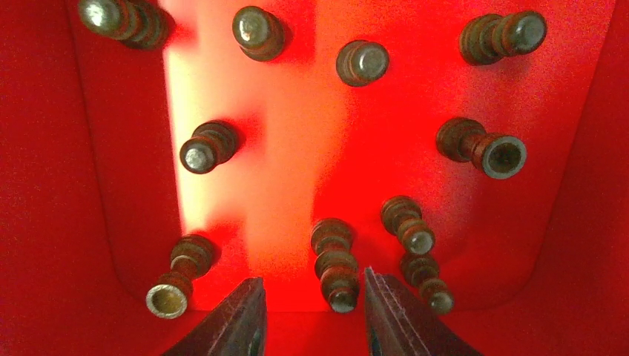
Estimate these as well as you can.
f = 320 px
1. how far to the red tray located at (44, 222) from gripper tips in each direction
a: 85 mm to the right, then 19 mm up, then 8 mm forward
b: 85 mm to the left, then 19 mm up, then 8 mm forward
b
